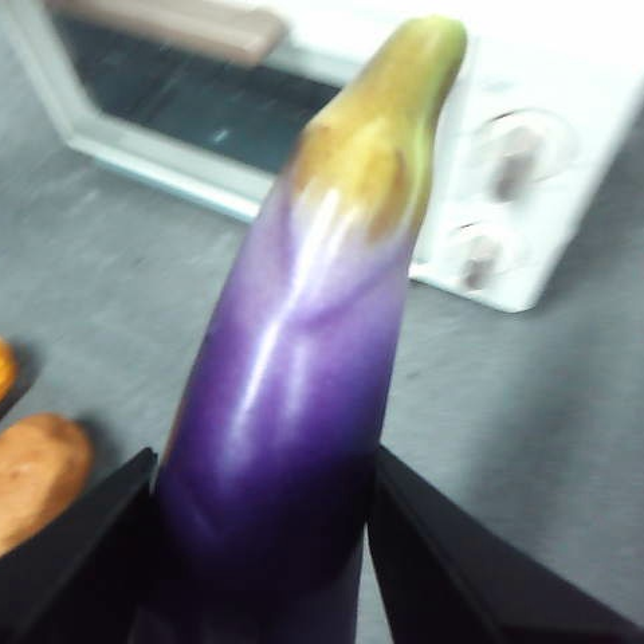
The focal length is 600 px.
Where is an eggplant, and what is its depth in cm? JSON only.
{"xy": [262, 490], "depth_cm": 8.6}
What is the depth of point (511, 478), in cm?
34.7
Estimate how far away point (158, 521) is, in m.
0.098
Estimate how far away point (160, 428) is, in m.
0.386
